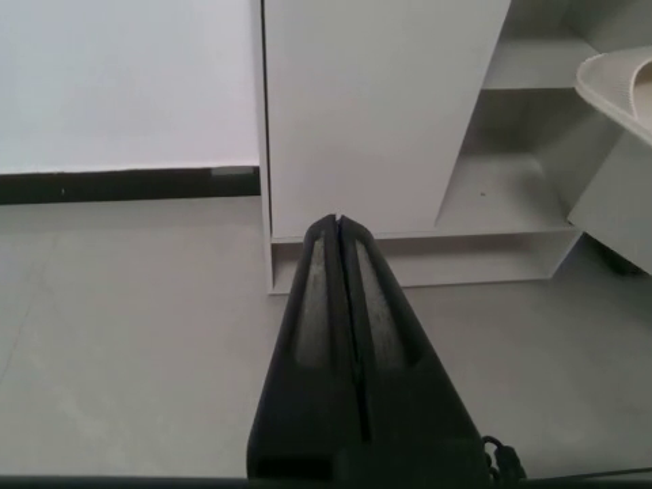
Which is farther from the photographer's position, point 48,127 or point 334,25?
point 48,127

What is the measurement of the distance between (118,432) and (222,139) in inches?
16.93

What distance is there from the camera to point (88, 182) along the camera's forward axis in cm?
67.6

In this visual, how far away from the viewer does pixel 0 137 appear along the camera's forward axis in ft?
2.003

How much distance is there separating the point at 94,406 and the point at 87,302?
0.511ft

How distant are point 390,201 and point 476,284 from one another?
0.252 m

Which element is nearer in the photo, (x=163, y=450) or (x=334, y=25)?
(x=334, y=25)

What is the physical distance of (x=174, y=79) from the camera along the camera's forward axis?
1.941 ft

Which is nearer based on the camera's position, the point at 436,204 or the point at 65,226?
the point at 436,204

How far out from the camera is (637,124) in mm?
324

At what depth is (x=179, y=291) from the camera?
62.1cm

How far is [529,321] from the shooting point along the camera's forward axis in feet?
2.132

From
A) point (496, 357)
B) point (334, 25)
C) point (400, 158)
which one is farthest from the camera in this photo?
point (496, 357)

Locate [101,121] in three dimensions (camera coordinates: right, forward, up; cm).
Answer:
(-33.2, 61.9, 18.1)

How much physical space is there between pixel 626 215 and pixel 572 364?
0.221 metres

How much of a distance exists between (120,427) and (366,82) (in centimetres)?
47.0

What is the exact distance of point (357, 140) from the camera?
448 millimetres

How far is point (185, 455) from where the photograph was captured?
19.23 inches

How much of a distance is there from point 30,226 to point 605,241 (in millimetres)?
821

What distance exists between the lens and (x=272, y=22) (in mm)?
350

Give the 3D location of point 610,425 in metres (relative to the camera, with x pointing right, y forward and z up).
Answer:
(0.354, 0.559, -0.227)

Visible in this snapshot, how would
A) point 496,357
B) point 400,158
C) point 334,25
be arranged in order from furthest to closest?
point 496,357
point 400,158
point 334,25

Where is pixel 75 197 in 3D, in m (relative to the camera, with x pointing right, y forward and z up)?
(-0.415, 0.692, 0.078)
